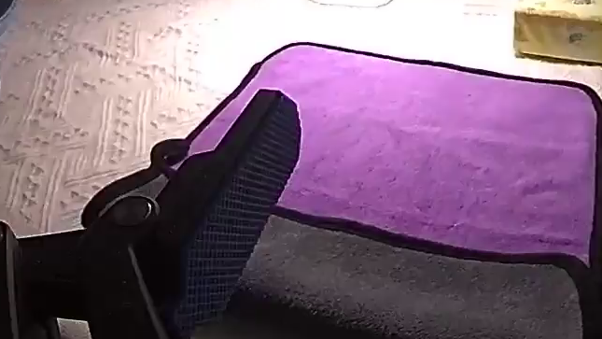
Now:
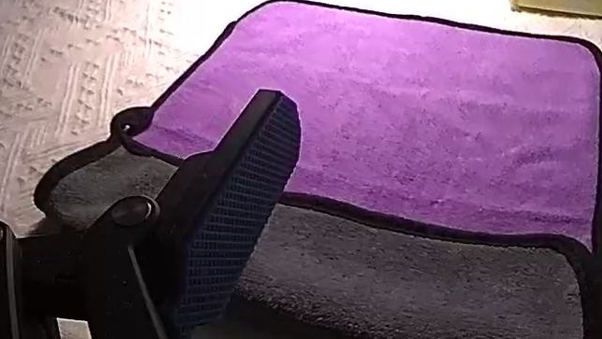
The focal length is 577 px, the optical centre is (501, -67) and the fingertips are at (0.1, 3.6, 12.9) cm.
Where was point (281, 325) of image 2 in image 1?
[317, 329]
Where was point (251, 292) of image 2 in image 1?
[293, 301]
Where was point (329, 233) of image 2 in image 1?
[358, 251]
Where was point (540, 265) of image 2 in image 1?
[544, 278]
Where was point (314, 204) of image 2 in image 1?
[343, 226]
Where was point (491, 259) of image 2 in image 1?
[501, 273]
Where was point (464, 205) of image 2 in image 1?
[476, 229]
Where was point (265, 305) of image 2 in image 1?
[305, 312]
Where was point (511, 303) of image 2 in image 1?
[520, 310]
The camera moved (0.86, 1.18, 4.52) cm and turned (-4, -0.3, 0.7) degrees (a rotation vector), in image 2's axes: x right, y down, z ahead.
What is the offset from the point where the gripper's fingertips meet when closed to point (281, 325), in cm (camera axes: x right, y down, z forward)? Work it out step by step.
Same point in image 1: (317, 329)
Lens distortion: too large to triangulate
Depth by eye ≈ 19.3 cm
Right of the camera ≈ -9.5 cm
Down from the camera ≈ 16.9 cm
Offset = (right, down, depth) − fingertips = (-9.5, 16.9, 19.3) − (0.1, 3.6, 12.9) = (-9.6, 13.3, 6.4) cm
Is that point where the fingertips would close? no
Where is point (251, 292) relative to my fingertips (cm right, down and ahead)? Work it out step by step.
Same point in image 1: (293, 301)
Lens distortion: too large to triangulate
Depth by eye ≈ 19.8 cm
Right of the camera ≈ -10.9 cm
Down from the camera ≈ 15.6 cm
Offset = (right, down, depth) − fingertips = (-10.9, 15.6, 19.8) − (0.1, 3.6, 12.9) = (-11.0, 12.0, 6.9) cm
Is that point where the fingertips would close? no
